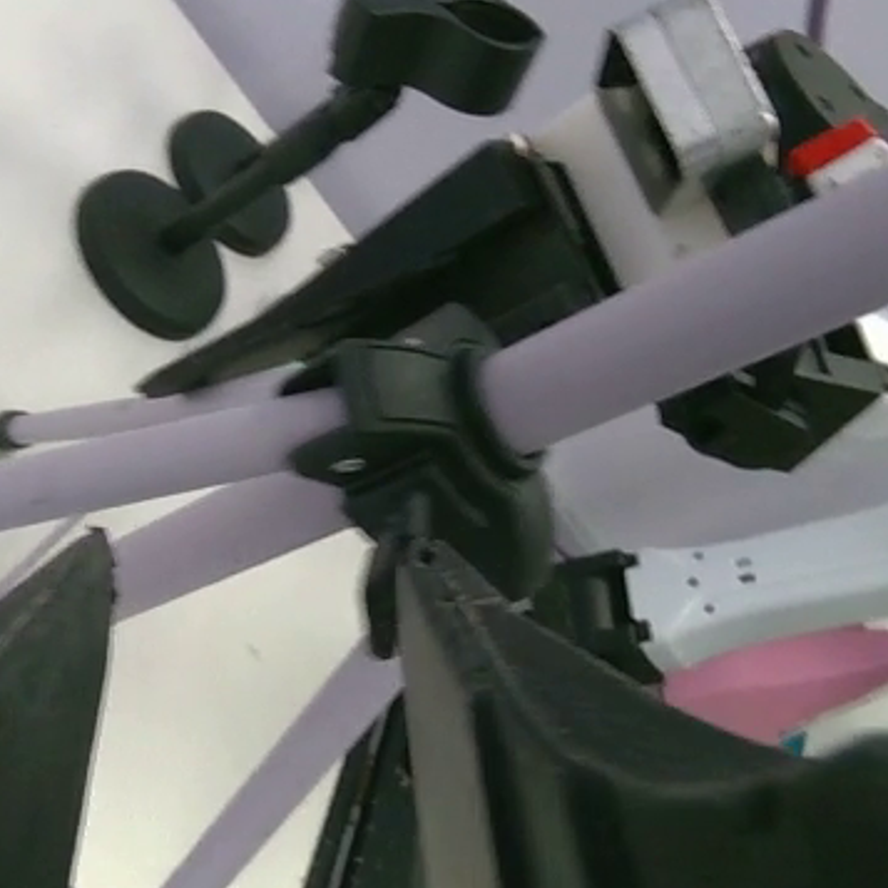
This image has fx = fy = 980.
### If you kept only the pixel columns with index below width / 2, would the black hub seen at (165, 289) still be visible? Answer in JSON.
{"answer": "yes"}

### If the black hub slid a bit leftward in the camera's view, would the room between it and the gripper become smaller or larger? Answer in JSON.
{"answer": "larger"}

